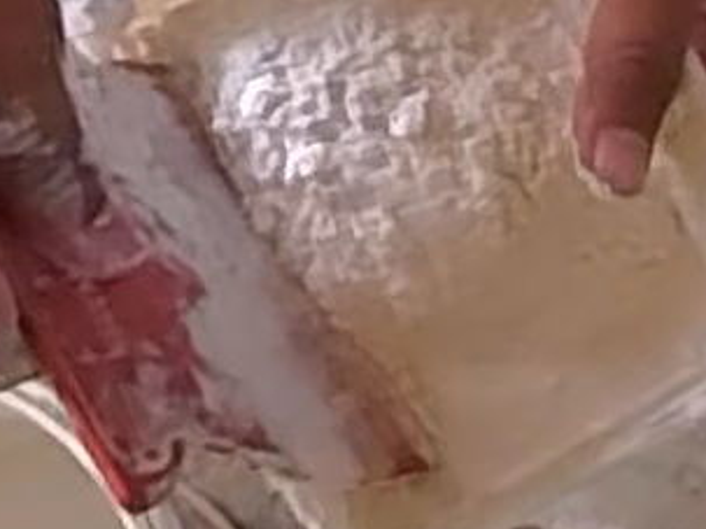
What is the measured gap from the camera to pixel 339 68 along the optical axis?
1.395ft

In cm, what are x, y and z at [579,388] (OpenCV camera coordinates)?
(5.6, 3.1, 42.6)

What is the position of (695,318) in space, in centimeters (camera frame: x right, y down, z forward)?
(8.4, 1.3, 42.0)

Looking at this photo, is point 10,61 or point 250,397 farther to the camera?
point 250,397

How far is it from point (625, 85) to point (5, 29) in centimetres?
12.9

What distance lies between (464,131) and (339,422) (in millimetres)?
76

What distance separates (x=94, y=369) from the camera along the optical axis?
368 millimetres

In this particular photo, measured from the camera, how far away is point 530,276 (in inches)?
16.99

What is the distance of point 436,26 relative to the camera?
42.6cm

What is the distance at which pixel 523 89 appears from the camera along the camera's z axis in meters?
0.420

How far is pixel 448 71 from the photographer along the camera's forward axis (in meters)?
0.421

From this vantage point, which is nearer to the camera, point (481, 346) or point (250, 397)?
point (250, 397)

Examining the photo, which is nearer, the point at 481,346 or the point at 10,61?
the point at 10,61

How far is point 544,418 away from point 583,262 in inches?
1.58

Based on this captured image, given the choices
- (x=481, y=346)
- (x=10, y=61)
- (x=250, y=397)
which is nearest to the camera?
(x=10, y=61)

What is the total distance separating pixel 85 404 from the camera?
0.361 metres

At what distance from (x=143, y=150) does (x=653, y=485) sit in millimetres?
322

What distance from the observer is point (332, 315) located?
1.424 ft

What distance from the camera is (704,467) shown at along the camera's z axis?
67.7cm

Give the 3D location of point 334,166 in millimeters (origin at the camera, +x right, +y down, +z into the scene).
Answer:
(-4, -24, 420)

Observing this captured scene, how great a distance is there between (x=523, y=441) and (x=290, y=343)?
0.064 m

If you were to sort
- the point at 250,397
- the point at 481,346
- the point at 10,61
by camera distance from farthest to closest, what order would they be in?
the point at 481,346 > the point at 250,397 > the point at 10,61

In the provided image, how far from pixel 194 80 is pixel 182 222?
45 mm
